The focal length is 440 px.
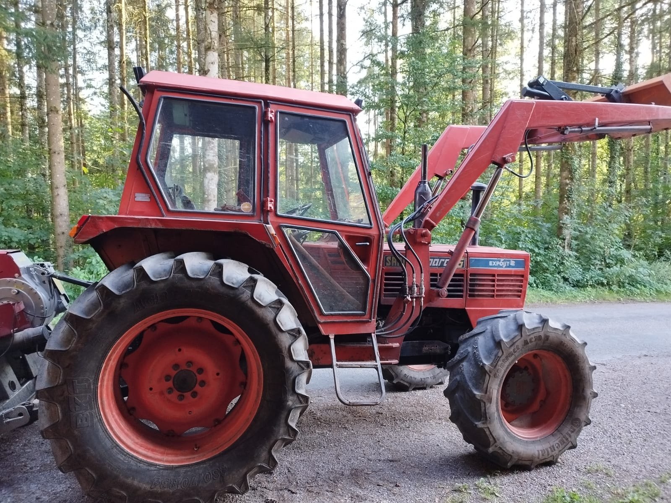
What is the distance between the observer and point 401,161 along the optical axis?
393 inches

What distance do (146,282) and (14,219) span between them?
10.8 metres

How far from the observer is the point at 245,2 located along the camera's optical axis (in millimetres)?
17266

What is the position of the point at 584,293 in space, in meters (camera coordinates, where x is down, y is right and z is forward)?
(0.91, 5.39, 9.49)

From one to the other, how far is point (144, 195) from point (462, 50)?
11.1 meters

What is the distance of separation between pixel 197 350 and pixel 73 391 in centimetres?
66

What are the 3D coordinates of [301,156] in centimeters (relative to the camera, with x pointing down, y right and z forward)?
(-66, -24, 304)

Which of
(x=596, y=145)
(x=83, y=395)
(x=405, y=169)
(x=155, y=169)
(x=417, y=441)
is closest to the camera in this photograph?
(x=83, y=395)

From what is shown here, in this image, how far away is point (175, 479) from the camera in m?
2.27

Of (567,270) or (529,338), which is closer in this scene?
(529,338)

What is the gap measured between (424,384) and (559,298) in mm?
6116

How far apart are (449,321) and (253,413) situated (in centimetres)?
190

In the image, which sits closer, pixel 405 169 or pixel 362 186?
pixel 362 186

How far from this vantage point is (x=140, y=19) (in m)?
17.1

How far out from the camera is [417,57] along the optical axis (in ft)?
33.7

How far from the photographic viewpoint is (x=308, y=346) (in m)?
2.72

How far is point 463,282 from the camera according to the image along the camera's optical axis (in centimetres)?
358

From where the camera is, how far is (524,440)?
285 cm

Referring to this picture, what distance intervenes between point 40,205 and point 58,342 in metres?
11.7

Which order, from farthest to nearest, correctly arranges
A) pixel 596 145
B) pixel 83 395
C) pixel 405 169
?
pixel 596 145, pixel 405 169, pixel 83 395

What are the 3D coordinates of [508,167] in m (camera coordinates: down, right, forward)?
(-0.64, 1.32, 3.37)

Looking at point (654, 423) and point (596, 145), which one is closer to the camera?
point (654, 423)

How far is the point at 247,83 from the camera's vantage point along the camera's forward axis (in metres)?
2.87
